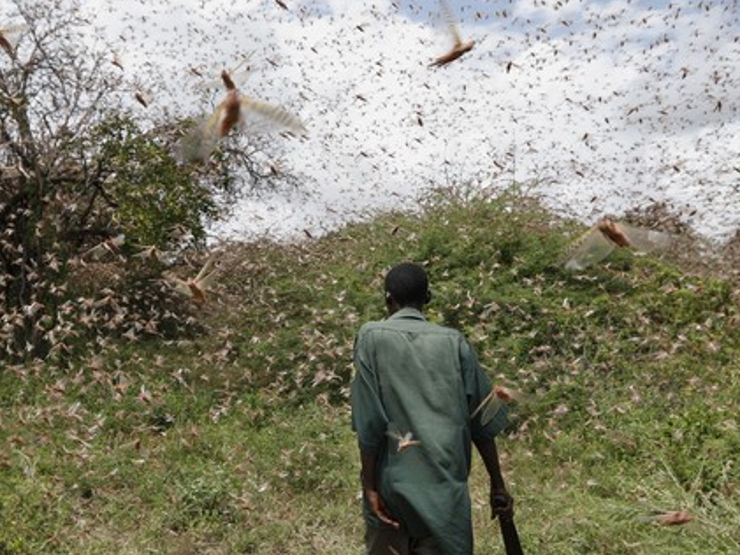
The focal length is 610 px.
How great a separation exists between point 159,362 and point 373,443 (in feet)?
17.7

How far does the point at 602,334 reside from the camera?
26.0ft

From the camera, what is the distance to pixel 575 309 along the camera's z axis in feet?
27.3

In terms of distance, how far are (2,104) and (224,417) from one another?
612 cm

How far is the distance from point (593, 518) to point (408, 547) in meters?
2.20

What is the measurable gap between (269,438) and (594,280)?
5.03 m

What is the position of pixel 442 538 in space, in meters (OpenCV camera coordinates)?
(0.30, 1.20, 2.86)

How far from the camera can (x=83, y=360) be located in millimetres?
7409

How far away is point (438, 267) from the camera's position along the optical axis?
918cm

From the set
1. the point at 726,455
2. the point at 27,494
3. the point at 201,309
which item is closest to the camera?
the point at 27,494

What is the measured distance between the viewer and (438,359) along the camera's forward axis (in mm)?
3028

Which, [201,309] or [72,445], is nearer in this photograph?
[72,445]

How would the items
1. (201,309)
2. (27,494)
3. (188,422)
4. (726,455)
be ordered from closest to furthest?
(27,494), (726,455), (188,422), (201,309)

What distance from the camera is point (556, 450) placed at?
246 inches

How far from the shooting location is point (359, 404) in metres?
3.08

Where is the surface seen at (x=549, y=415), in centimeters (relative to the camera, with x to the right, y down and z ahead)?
(179, 147, 681)

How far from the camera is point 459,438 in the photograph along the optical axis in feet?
9.76

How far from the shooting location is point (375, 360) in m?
3.09

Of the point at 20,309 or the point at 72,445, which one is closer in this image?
the point at 72,445

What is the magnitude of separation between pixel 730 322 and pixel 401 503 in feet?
21.9

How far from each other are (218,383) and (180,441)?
165cm

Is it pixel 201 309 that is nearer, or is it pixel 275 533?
pixel 275 533

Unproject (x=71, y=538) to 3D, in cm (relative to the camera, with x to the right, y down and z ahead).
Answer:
(-227, 199, 423)
